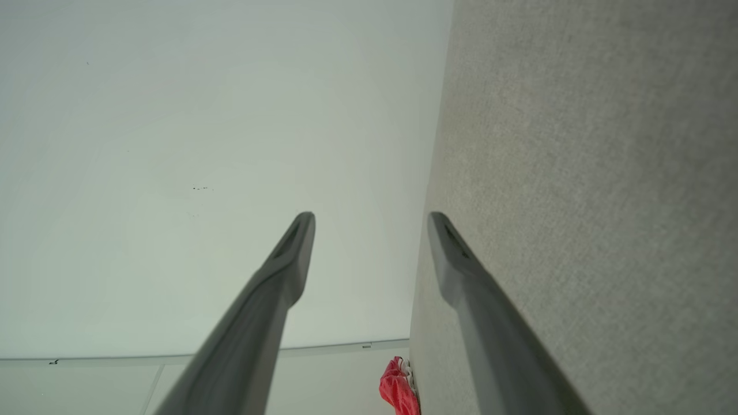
Between point (x=164, y=16) and the garment at (x=397, y=389), the nearer to the camera turns out to be point (x=164, y=16).
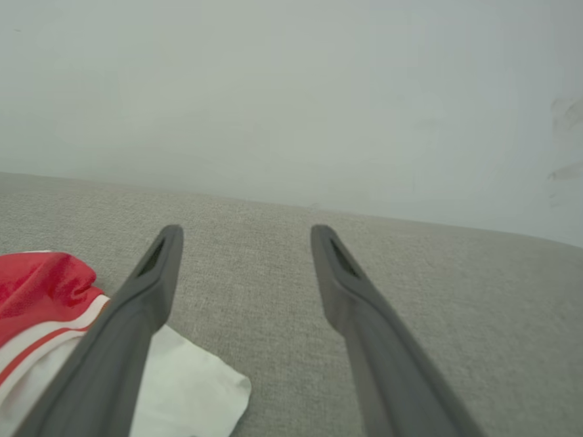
Between point (x=90, y=277) and point (x=249, y=241), the nearer to the camera turns out to be point (x=90, y=277).
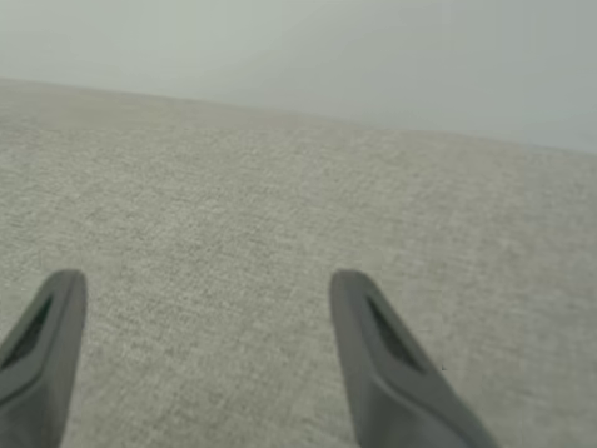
Between point (x=244, y=122) and point (x=252, y=382), the nearer to the camera turns out to be point (x=252, y=382).
